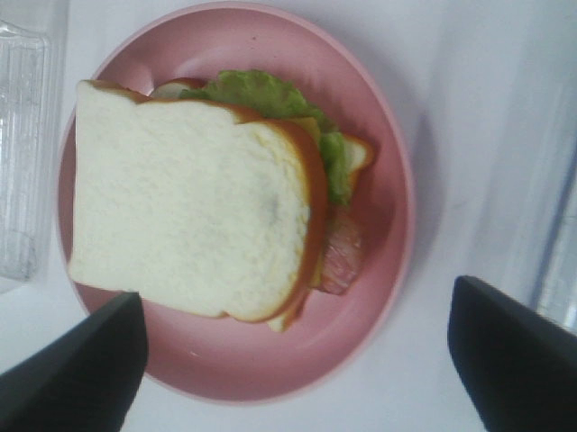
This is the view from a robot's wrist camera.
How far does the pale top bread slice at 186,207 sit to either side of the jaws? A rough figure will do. Left by 5cm
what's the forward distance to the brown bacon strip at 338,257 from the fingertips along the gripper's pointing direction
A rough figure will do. 8cm
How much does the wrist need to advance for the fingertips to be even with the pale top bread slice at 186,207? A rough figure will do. 9cm
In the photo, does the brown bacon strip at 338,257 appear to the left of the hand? No
